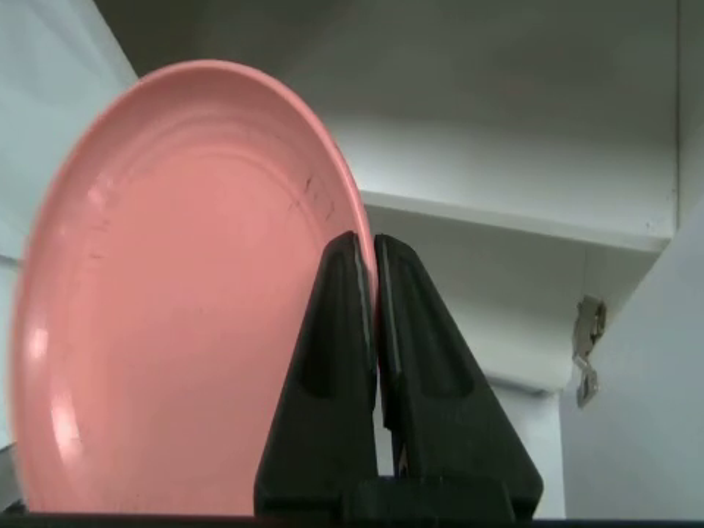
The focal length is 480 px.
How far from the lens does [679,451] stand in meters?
0.29

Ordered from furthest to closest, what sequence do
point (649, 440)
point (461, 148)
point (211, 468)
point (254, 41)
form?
1. point (254, 41)
2. point (461, 148)
3. point (649, 440)
4. point (211, 468)

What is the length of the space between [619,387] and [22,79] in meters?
0.53

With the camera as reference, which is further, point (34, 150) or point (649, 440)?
point (34, 150)

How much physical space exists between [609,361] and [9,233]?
0.77m

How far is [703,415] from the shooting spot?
0.27 metres

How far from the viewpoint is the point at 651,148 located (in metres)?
0.39

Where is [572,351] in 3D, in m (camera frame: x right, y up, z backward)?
(0.263, -0.105, -0.584)

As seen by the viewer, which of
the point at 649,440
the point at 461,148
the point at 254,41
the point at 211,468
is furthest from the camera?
the point at 254,41

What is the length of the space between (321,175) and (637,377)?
333 mm

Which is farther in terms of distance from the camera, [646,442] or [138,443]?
[646,442]

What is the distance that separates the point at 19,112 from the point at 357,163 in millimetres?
291

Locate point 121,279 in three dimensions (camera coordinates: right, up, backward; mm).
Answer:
(-94, -6, -189)

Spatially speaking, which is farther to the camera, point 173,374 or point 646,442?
point 646,442

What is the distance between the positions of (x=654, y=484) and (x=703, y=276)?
5.79 inches

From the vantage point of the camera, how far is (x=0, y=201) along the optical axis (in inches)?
22.42

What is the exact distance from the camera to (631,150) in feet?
1.29

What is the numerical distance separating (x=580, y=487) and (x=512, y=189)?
12.55 inches

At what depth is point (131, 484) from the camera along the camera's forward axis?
17.5 centimetres

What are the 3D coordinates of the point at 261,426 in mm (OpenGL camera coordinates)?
(-29, -52, -153)

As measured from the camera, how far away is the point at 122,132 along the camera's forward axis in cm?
17.9

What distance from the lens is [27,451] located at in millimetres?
183

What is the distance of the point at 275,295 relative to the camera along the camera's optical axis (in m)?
0.16
